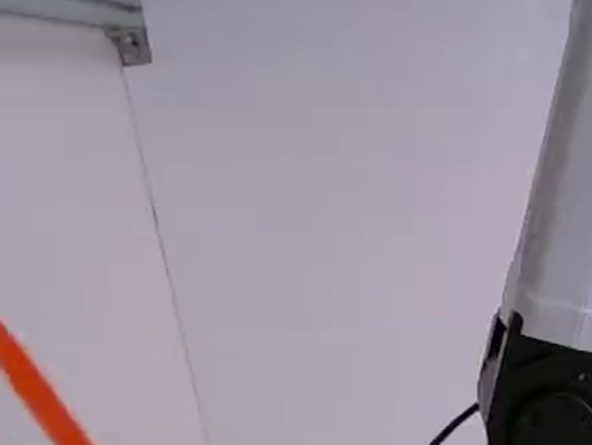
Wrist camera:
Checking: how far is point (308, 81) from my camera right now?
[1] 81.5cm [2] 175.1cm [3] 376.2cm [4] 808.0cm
1
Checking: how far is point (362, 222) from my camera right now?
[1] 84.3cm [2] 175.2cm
1
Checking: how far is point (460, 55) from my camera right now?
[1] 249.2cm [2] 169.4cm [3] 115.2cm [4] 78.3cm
4
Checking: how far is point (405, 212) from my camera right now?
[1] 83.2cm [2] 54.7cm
1
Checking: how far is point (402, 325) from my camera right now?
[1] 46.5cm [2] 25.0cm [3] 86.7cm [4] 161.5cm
3
